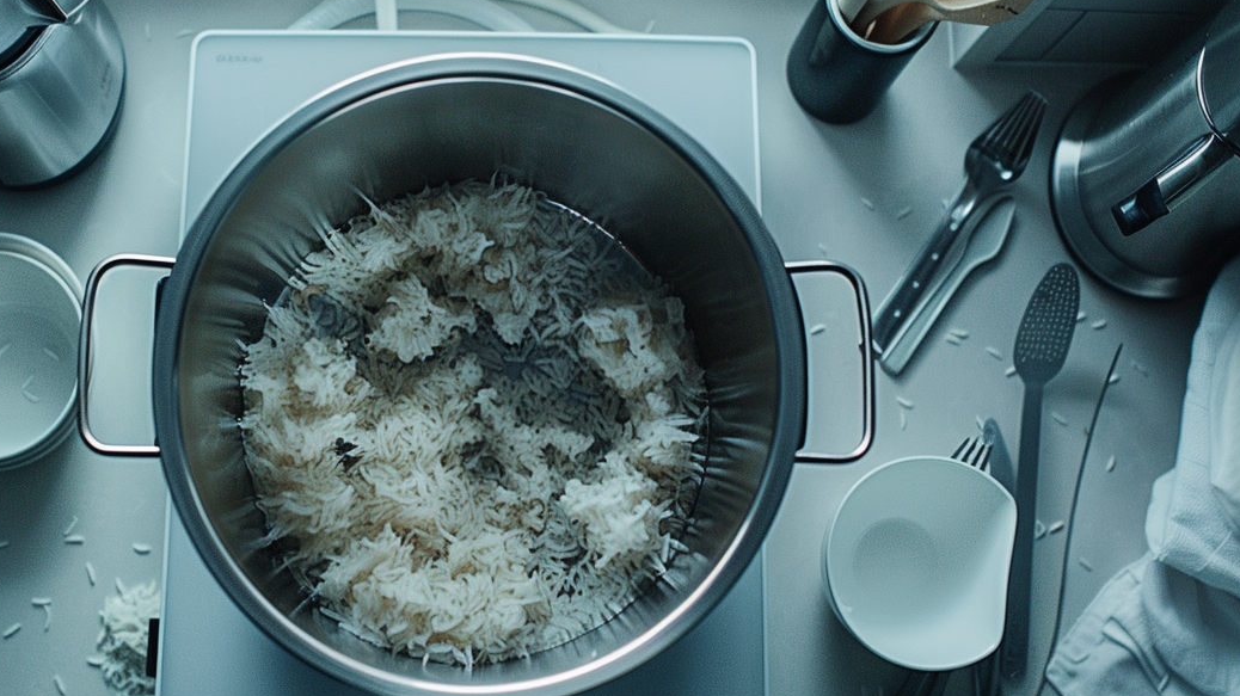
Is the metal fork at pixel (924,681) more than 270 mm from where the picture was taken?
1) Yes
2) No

1

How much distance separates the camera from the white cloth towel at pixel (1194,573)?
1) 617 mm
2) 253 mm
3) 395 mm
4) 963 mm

1

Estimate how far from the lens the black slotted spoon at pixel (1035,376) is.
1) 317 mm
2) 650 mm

2

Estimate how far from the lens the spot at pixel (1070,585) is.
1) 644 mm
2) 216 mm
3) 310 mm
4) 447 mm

1

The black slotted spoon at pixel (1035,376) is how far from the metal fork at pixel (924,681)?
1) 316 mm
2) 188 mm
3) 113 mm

2

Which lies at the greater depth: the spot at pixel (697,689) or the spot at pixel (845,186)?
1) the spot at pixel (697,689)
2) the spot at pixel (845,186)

2

